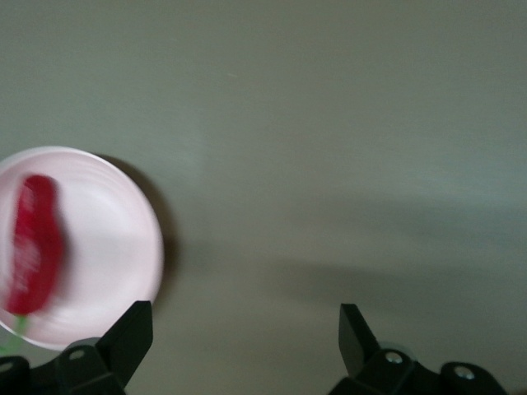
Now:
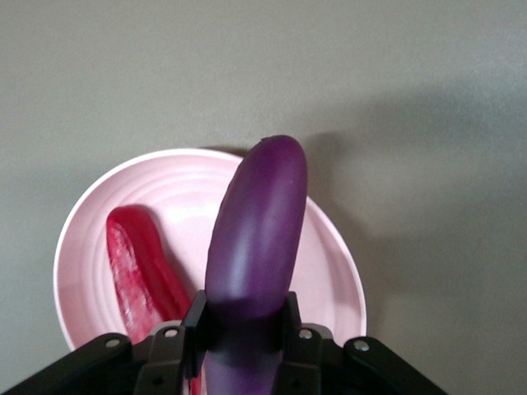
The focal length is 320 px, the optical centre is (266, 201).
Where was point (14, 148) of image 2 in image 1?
out of view
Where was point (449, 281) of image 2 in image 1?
[218, 267]
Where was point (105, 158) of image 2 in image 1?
[36, 141]
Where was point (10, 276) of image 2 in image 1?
out of view
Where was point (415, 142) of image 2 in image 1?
[215, 185]
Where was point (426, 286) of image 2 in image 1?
[205, 268]
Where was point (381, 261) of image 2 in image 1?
[184, 247]
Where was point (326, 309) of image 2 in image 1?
[144, 267]
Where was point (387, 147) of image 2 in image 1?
[201, 183]
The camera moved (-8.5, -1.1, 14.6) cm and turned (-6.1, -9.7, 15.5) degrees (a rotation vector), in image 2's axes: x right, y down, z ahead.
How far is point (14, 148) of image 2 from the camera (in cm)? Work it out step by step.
Same point in image 1: out of view, so can't triangulate
Estimated depth ≈ 22.3 cm
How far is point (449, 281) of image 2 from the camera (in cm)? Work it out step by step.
Same point in image 1: (218, 267)
Lens distortion: small
Corrected for the turn = (218, 267) rotated by (6.1, 9.7, -15.5) degrees = (287, 235)
Shift in x = 287 − 449 = -162 px
Pixels from centre = 287 − 266 = 21 px
Depth = (focal length × move right − pixels from centre × move ahead) ÷ shift = (320 × (-8.5) − 21 × 14.6) ÷ (-162) = (-2720 − 306.6) ÷ (-162) = -3026.6 ÷ (-162) = 18.7 cm
